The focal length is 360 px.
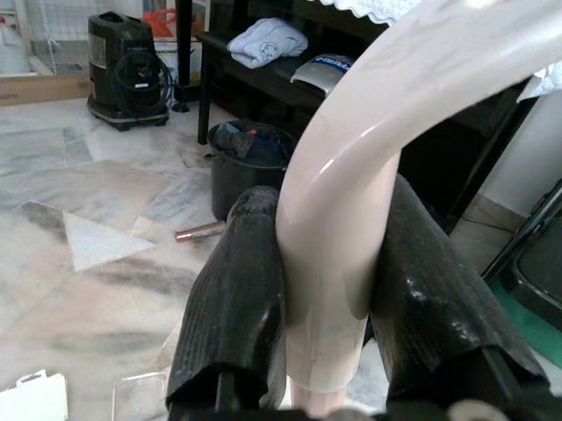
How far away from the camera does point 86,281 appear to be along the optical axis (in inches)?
34.10

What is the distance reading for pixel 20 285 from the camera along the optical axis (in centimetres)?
83.2

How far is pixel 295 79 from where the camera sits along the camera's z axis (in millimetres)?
1004

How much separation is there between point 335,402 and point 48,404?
0.749 metres

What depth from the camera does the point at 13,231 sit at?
37.11 inches

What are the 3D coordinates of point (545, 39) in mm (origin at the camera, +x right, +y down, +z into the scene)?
(57, -35, 77)

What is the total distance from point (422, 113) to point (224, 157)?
90.2 centimetres

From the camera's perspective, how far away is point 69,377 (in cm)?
69.1

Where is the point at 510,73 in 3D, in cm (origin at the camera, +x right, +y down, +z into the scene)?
(5.3, -3.0, 8.2)

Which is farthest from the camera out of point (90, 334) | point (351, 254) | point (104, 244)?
point (104, 244)

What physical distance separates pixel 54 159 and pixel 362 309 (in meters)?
1.406

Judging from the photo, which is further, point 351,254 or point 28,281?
point 28,281

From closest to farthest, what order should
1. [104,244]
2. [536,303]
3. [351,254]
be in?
[351,254]
[536,303]
[104,244]

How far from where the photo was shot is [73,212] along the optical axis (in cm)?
103.6

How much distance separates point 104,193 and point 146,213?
0.166 meters

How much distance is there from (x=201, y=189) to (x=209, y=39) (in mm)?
537

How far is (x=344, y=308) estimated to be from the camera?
7.5 centimetres

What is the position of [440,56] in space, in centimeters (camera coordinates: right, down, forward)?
(3.9, -3.6, 8.7)

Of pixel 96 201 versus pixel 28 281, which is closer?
pixel 28 281

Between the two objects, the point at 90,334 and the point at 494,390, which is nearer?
the point at 494,390

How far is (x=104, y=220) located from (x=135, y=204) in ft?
0.357

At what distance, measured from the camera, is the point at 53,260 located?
2.940ft

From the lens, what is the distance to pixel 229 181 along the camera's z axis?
100.6 centimetres
